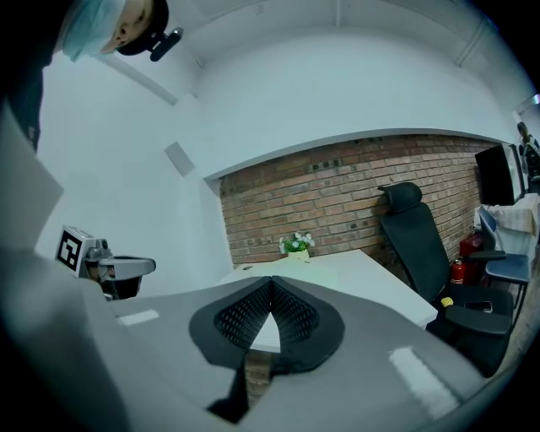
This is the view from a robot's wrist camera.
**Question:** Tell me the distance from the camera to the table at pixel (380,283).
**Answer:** Roughly 333 mm.

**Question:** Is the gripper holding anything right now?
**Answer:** No, the gripper doesn't appear to be holding anything.

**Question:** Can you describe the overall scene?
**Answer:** This is a wide fisheye view of an indoor room with white walls and a recessed section of brick. A potted plant with white flowers sits on a white table, with a black high-backed office chair to the right. Part of a person wearing a face mask shows at the top left, and the gripper is in the foreground.

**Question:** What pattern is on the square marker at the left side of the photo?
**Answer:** A black and white block pattern

